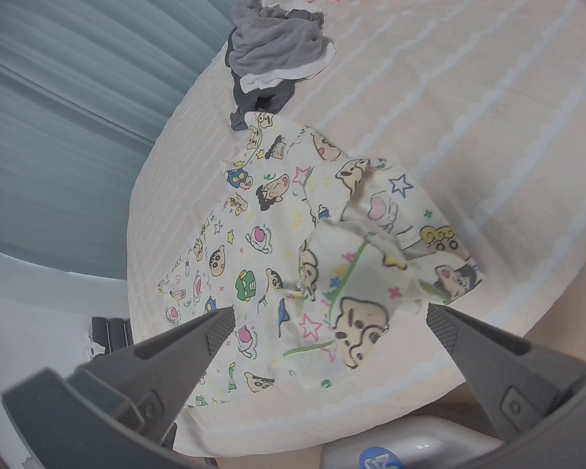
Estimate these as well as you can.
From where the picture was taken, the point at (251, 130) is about 36 centimetres away.
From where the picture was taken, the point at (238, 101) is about 42 centimetres away.
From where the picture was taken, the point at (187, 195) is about 52 centimetres away.
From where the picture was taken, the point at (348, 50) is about 27 centimetres away.
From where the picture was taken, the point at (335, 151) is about 23 centimetres away.
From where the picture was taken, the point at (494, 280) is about 13 centimetres away.
